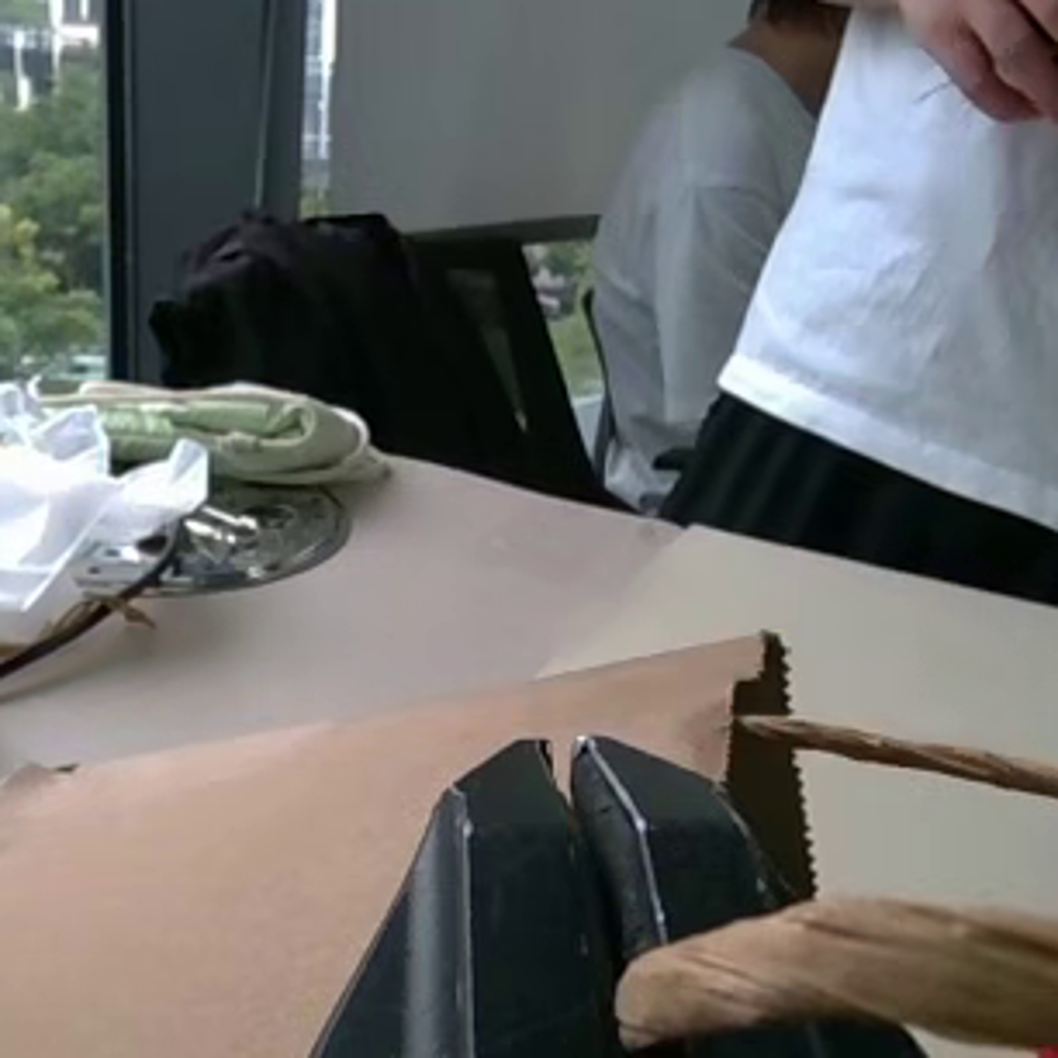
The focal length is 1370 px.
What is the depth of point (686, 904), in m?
0.068
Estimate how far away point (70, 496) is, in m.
0.538
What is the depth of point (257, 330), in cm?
91.2
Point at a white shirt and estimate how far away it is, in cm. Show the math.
Pixel: (713, 174)
Edges: (615, 415), (758, 59)
Size in the image = √((758 - 615)² + (415 - 59)²) = 384 px
True size ≈ 28.6 cm
Distance = focal length · true size / size in the image = 1370 · 28.6 / 384 = 102.0 cm
